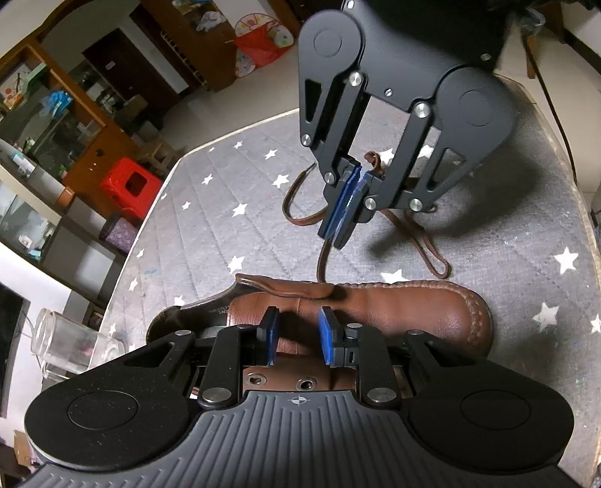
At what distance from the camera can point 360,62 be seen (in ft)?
0.388

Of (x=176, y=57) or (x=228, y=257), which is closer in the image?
(x=228, y=257)

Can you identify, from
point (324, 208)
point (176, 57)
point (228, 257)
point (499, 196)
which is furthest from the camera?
point (176, 57)

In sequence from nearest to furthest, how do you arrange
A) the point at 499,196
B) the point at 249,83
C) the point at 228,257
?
the point at 499,196 → the point at 228,257 → the point at 249,83

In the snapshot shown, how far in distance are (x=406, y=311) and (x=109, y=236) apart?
213.7 centimetres

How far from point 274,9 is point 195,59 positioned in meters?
1.340

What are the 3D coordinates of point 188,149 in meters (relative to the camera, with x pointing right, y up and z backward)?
(-1.152, 1.014, -2.648)

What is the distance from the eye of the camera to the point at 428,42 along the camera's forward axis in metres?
0.093

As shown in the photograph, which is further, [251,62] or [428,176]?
[251,62]

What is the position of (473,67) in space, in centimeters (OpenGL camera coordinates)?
(7.7, 7.9, -8.7)

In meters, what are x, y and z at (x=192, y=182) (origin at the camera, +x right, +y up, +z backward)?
(-0.202, 0.122, -0.502)

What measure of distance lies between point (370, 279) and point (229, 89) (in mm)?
3825

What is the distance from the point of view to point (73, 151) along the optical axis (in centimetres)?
177.6

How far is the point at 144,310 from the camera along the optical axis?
1.204 ft

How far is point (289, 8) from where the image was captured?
3001 millimetres

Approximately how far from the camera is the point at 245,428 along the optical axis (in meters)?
0.050

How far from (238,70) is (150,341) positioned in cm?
410.1

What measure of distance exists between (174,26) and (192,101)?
53.48 inches

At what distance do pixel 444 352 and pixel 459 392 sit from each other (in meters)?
0.021

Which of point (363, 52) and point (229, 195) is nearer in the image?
point (363, 52)

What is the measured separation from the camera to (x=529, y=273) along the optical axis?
0.162m

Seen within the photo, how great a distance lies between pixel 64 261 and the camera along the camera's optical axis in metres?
1.568

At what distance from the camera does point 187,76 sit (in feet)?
12.429
